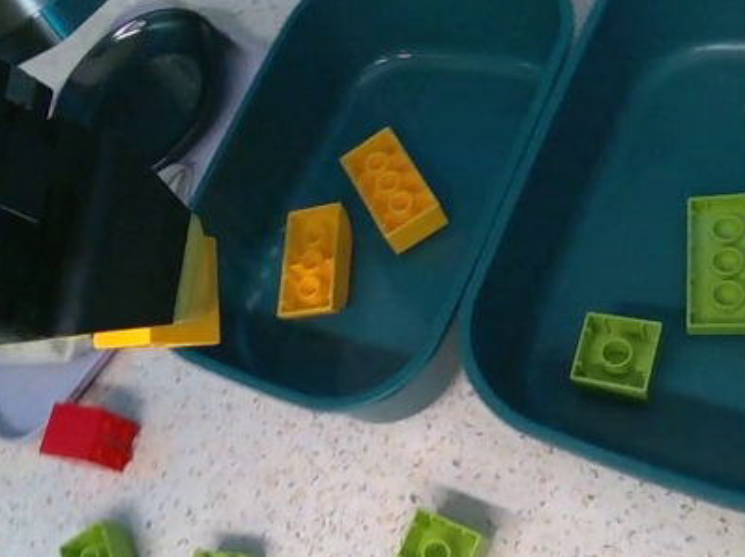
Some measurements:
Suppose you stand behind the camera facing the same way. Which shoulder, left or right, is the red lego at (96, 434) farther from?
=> Right.
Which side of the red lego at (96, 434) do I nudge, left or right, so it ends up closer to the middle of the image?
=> Left.
